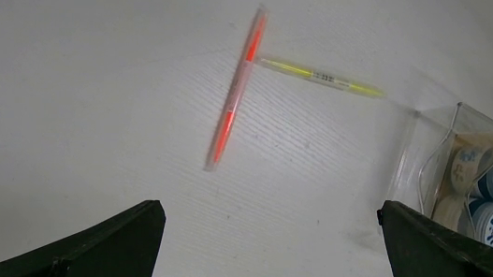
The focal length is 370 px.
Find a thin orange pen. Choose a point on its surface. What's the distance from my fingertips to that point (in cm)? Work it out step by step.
Where the fingertips would meet: pixel (271, 208), depth ≈ 14.9 cm
Thin orange pen: pixel (244, 66), depth ≈ 32.9 cm
Ahead = object depth − fingertip depth = 32.9 − 14.9 = 18.0 cm
Right of the fingertips ≈ -3.1 cm
Down from the fingertips ≈ -10.7 cm
Total distance = √(ahead² + right² + down²) = √(18.0² + (-3.1)² + (-10.7)²) = 21.2 cm
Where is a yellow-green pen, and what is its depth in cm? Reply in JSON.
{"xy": [280, 65], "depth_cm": 34.5}
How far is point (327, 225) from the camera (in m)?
0.387
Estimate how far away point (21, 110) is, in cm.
25.8
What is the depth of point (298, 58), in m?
0.353
